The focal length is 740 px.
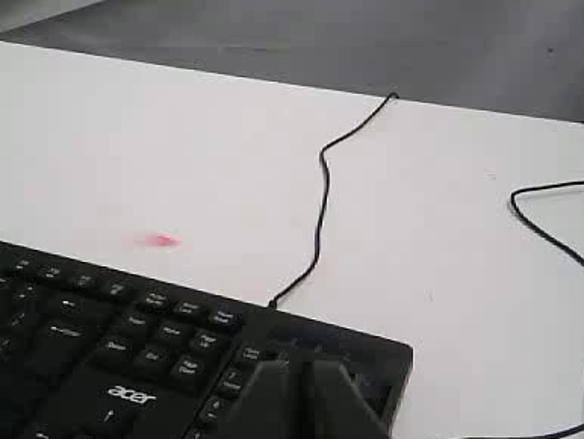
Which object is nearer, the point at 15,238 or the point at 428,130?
the point at 15,238

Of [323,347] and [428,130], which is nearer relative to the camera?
[323,347]

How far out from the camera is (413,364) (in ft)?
1.281

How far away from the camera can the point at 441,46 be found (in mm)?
1220

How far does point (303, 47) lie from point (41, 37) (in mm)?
477

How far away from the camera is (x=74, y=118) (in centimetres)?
63.1

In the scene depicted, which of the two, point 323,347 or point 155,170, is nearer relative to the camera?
point 323,347

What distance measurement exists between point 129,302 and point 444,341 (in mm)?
170

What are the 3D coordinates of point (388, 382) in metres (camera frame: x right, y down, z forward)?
(0.045, 0.076, 0.345)

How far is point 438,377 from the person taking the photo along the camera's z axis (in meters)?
0.382

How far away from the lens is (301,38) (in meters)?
1.266

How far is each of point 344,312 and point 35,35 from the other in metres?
1.121

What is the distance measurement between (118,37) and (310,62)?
0.344 m

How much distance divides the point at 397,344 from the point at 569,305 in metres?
0.132

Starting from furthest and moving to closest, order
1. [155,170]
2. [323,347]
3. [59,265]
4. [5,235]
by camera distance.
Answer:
1. [155,170]
2. [5,235]
3. [59,265]
4. [323,347]

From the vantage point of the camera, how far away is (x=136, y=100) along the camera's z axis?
2.191 ft

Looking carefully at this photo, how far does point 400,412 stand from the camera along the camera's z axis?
0.361 meters

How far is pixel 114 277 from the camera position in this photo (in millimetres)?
392

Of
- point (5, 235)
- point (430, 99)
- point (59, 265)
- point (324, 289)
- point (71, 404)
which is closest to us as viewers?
point (71, 404)

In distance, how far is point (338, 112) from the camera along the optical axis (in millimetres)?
665

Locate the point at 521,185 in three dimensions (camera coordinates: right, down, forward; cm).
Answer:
(17.2, -2.5, 56.4)

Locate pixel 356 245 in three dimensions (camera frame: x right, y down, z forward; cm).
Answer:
(4.2, 1.7, 48.4)

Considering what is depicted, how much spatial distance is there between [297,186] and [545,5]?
775 mm
